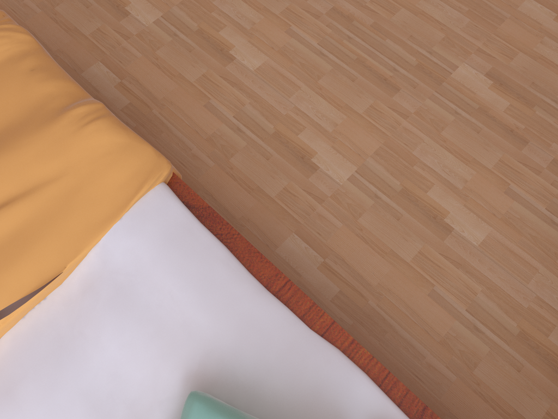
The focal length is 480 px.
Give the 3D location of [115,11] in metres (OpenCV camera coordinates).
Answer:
(-0.53, -0.64, 1.56)

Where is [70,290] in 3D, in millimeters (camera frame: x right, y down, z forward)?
(-389, 151, 903)

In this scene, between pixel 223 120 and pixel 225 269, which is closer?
pixel 225 269

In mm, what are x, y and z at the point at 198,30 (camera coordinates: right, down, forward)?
(-254, -566, 1528)

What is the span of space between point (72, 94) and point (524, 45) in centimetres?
132

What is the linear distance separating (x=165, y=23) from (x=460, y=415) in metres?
1.38

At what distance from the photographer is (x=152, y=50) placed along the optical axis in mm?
1497

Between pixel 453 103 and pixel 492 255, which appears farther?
pixel 453 103

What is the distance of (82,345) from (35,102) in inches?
20.9

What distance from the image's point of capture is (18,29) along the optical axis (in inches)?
44.5

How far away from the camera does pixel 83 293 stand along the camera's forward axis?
2.93 feet

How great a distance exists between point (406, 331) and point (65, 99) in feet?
3.08

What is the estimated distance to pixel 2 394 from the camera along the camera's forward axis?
82 cm

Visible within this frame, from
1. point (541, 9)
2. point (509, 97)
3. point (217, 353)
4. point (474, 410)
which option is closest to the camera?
point (217, 353)

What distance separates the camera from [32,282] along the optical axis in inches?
34.2

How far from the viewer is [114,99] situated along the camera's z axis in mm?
1425

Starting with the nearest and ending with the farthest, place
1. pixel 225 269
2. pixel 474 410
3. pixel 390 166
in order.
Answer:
pixel 225 269, pixel 474 410, pixel 390 166

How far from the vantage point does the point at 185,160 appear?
52.9 inches

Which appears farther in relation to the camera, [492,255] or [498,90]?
[498,90]

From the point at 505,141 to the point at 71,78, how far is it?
1150 millimetres

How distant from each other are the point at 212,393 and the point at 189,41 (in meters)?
1.10

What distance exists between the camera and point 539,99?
142 cm

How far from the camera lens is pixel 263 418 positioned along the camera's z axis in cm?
80
